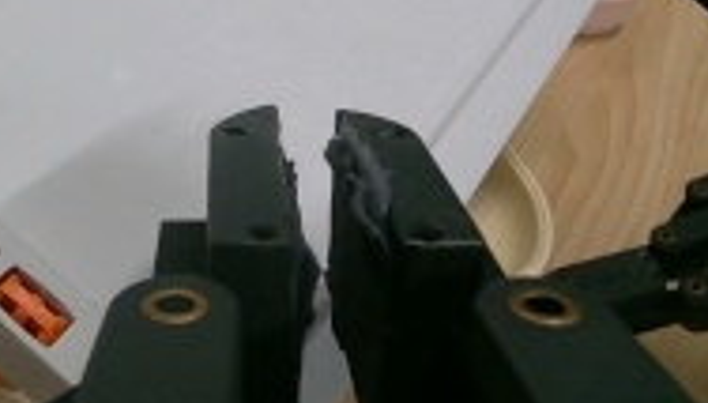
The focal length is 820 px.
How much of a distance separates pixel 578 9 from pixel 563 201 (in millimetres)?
242

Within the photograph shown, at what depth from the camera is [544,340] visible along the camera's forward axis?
71 millimetres

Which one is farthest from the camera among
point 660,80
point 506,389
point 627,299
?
point 660,80

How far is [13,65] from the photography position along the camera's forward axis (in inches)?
4.23

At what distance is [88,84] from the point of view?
112 millimetres

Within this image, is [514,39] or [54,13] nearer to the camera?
[54,13]

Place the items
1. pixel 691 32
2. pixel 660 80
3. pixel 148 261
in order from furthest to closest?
pixel 691 32 → pixel 660 80 → pixel 148 261

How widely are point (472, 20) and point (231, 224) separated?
3.67 inches

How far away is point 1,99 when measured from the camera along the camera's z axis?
0.341ft

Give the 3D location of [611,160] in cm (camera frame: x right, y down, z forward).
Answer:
(12.8, -2.2, 43.8)

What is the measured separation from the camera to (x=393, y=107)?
0.137 m

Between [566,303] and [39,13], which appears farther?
[39,13]

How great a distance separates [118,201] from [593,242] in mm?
327

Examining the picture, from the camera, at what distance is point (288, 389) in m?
0.082

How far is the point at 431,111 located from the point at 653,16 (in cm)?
43.5

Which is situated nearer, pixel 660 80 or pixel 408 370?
pixel 408 370

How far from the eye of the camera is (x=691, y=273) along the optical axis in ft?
0.922

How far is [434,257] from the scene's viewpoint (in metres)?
0.078

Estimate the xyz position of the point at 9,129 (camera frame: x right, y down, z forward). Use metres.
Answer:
(-0.046, -0.009, 0.103)

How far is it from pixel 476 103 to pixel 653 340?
10.83 inches

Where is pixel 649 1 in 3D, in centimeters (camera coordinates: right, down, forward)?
(18.1, -12.5, 53.9)

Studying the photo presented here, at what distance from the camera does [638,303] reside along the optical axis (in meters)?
0.276
